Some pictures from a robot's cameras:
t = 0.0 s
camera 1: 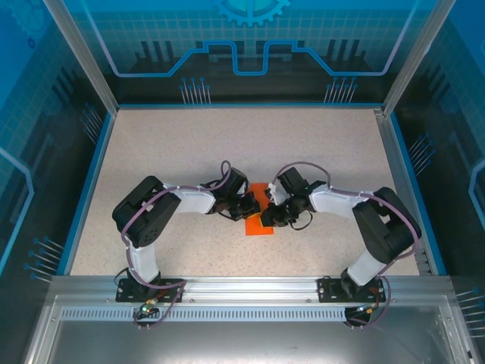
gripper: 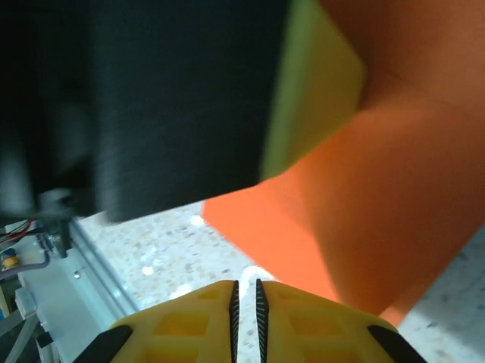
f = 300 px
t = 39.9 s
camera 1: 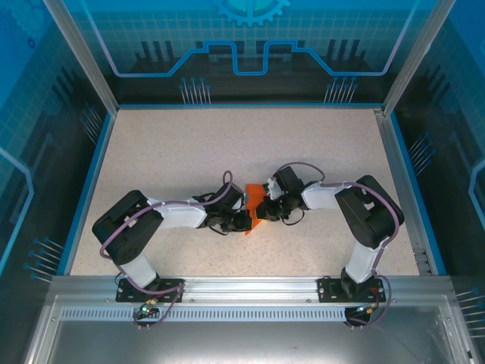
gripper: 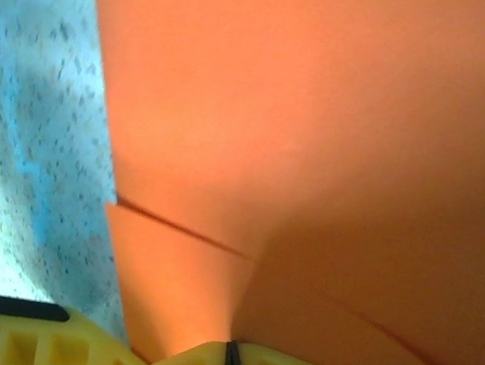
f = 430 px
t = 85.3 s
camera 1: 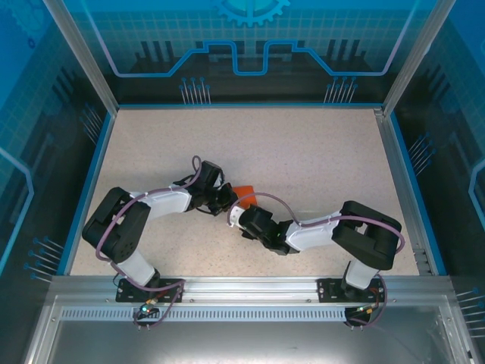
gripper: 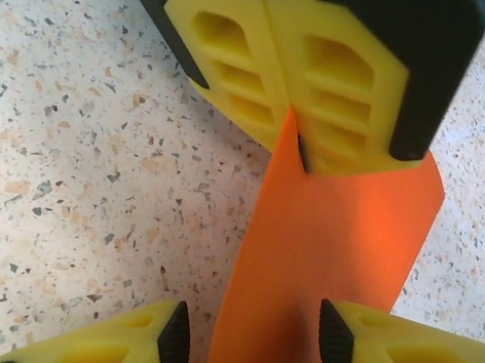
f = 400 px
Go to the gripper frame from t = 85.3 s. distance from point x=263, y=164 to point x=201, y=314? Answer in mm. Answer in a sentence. The Euclidean distance from point x=263, y=164 to point x=201, y=314 measures 54mm.
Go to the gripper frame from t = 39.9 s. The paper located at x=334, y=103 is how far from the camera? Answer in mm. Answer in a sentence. The estimated depth of the paper located at x=334, y=103 from the camera is 61mm.
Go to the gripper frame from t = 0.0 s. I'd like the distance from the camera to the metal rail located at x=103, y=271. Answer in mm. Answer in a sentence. The estimated depth of the metal rail located at x=103, y=271 from the camera is 290mm.
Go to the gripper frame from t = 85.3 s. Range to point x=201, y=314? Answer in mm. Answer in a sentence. The camera sees point x=201, y=314 at a depth of 118mm.
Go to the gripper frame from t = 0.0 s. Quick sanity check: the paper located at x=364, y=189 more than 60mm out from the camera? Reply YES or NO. YES.
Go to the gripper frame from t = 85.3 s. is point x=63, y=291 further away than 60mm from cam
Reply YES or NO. YES.
